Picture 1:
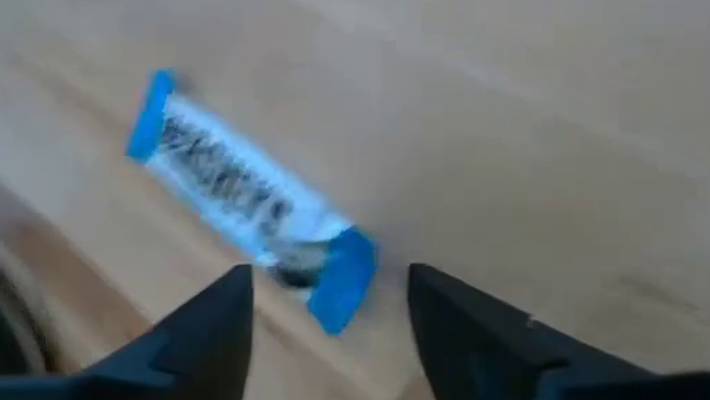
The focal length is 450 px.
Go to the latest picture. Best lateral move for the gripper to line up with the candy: left.
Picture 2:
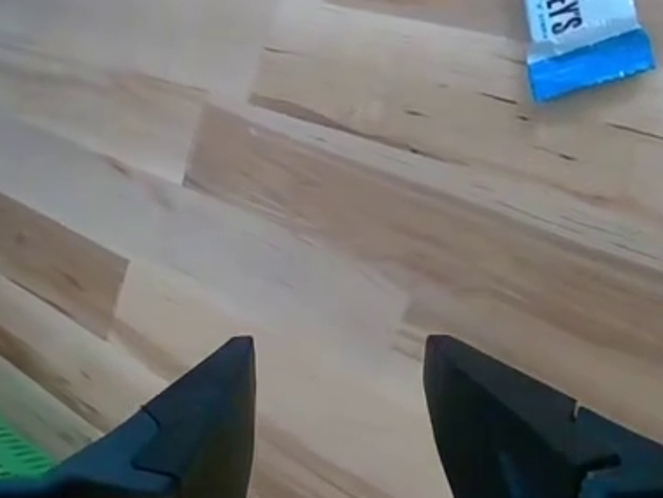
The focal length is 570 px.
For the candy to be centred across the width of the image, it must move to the left.
